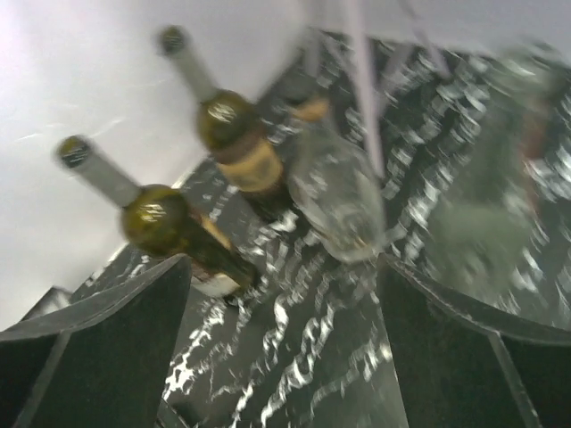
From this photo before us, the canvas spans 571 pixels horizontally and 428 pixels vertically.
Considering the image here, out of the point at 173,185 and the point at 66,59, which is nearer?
the point at 66,59

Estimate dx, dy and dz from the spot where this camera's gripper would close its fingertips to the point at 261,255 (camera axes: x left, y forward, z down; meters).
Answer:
(0.034, 0.361, 0.035)

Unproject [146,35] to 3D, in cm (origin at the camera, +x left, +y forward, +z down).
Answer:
(21.7, 54.0, -28.5)

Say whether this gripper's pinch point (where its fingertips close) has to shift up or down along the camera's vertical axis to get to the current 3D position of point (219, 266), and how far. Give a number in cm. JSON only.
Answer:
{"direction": "down", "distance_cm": 3.7}

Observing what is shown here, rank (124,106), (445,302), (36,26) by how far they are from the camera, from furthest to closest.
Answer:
(124,106) > (36,26) > (445,302)

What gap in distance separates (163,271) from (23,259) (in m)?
0.57

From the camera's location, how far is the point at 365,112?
428 mm

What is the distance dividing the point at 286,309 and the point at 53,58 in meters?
0.46

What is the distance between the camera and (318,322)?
434mm

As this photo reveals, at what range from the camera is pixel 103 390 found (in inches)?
3.09

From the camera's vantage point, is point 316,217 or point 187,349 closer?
point 316,217

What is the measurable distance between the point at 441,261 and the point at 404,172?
0.473ft

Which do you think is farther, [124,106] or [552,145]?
[124,106]

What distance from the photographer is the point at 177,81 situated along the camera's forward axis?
0.61 metres

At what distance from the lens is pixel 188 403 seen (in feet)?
1.42

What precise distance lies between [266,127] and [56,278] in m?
0.46

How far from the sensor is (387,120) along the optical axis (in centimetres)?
56.5

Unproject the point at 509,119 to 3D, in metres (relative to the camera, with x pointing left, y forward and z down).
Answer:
(-0.320, 0.494, -0.141)

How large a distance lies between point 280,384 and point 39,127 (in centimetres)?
47.7

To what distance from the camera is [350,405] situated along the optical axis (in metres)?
0.38

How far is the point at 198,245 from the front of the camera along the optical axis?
0.37m

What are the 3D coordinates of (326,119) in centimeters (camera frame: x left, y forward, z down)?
(-3.4, 29.3, -8.2)

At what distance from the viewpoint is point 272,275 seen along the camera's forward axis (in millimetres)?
487

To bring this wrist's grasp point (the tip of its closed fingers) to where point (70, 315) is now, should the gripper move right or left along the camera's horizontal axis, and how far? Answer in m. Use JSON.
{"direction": "left", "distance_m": 0.050}

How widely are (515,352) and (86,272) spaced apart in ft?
2.33

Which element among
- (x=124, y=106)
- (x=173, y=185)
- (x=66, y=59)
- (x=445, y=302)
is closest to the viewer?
(x=445, y=302)

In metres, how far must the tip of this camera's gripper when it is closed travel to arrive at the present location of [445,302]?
0.07
